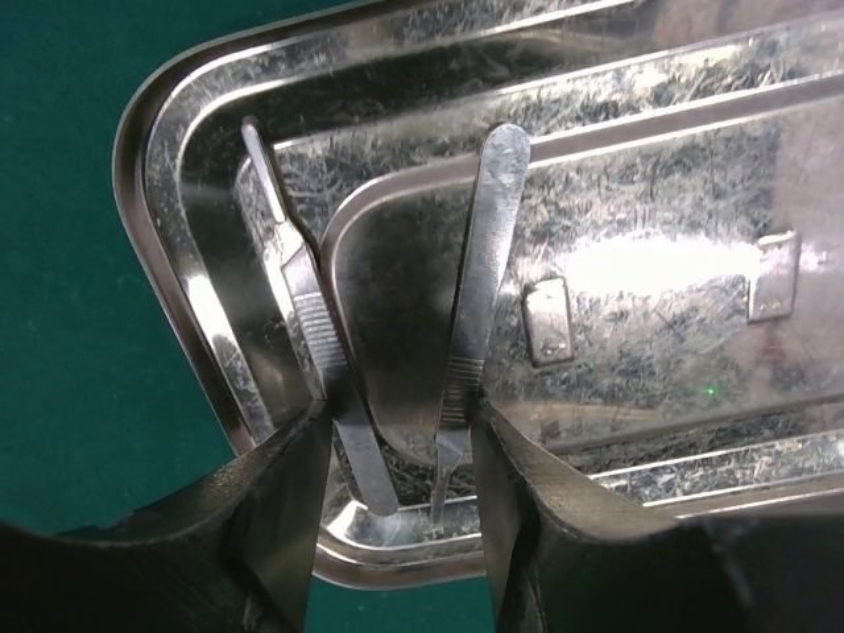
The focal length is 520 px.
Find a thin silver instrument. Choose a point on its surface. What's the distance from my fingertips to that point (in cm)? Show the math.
Where the fingertips would meet: at (402, 405), depth ~ 14.8 cm
Thin silver instrument: at (505, 154), depth ~ 11.9 cm
Forward = object depth - fingertip depth = 11.9 - 14.8 = -2.9 cm
Right of the fingertips ~ 2.6 cm
Down from the fingertips ~ -6.3 cm
Straight-line distance = sqrt(forward**2 + right**2 + down**2) = sqrt((-2.9)**2 + 2.6**2 + (-6.3)**2) = 7.4 cm
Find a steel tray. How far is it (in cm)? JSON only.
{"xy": [666, 352], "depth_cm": 14.4}
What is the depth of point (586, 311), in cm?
13.8
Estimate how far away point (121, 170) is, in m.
0.117
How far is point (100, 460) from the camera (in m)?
0.159
